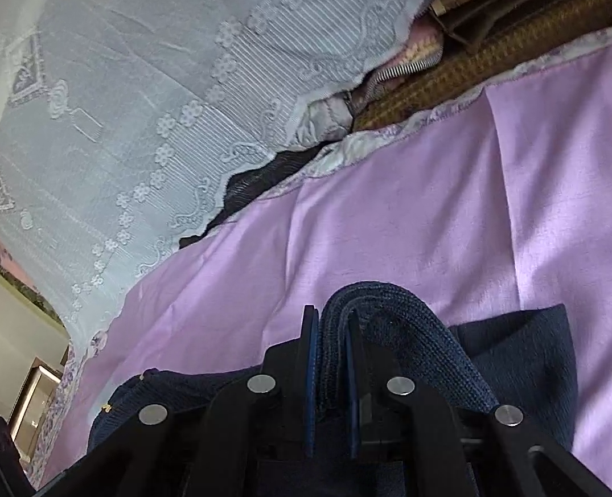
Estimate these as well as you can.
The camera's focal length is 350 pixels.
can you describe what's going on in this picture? a black two-fingered gripper is at a piece of dark knitted fabric lying on a light purple cloth. behind it there's a pale, lacy-looking cloth with a floral pattern, and some brown and dark fabrics are piled near the top. the whole view is tilted.
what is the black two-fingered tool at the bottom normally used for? it's used for grasping things and picking them up.
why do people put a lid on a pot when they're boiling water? the lid keeps the heat in, so the water boils faster.
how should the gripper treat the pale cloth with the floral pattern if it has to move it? lift it gently by a thick edge and don't tug, since the delicate material could snag or tear.
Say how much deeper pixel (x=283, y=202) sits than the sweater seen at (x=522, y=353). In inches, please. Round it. Approximately 12 inches.
